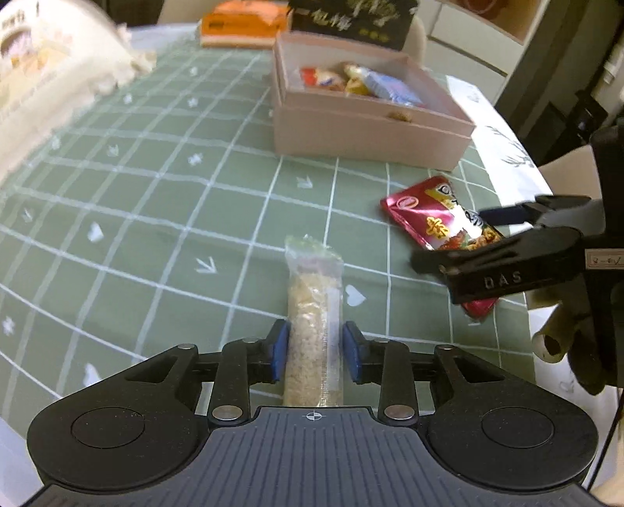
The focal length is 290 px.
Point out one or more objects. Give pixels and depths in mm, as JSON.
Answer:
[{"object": "packet", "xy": [433, 220], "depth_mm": 226}, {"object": "orange box", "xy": [242, 23], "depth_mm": 366}, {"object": "pink open box", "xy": [371, 129], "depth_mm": 241}]

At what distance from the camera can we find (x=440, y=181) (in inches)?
9.92

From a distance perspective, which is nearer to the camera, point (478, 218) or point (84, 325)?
point (84, 325)

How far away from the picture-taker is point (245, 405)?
0.206ft

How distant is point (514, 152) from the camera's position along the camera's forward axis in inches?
14.83

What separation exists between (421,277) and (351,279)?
58 millimetres

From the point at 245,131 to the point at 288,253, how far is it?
0.17 metres

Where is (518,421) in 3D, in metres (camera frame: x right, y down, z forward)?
(0.049, 0.039, 0.049)

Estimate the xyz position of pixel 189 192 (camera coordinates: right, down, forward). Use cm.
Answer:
(-9.9, -5.2, 21.5)

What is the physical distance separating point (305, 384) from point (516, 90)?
10.342 ft

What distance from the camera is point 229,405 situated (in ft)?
0.20

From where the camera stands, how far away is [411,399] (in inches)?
2.56

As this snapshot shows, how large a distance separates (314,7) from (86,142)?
1.522 feet

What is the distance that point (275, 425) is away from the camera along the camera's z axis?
0.185 ft

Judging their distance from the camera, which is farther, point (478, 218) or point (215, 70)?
point (215, 70)

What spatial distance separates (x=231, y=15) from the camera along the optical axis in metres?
0.35

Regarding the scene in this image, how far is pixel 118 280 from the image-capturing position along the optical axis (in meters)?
0.17

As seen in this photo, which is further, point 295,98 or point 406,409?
point 295,98
